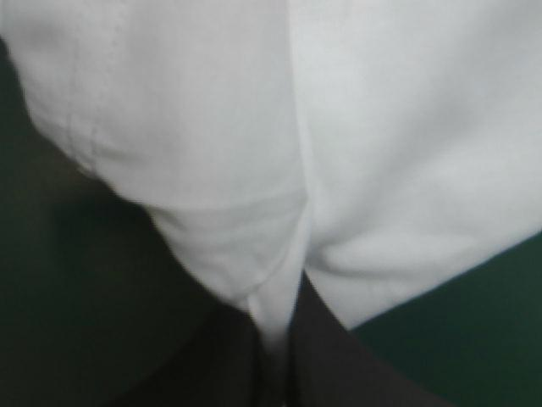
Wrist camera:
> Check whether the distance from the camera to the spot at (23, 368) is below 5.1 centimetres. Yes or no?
No
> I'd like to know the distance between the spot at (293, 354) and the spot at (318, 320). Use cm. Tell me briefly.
The straight-line distance between the spot at (293, 354) and the spot at (318, 320) is 1.0 centimetres.
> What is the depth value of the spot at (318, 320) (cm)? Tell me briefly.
The z-distance from the camera to the spot at (318, 320) is 8.5 centimetres.
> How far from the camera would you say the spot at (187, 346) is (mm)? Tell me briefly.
The distance from the camera to the spot at (187, 346) is 77 millimetres.
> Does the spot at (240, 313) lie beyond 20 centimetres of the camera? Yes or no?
No
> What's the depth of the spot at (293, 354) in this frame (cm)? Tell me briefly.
The spot at (293, 354) lies at roughly 7.7 centimetres from the camera.
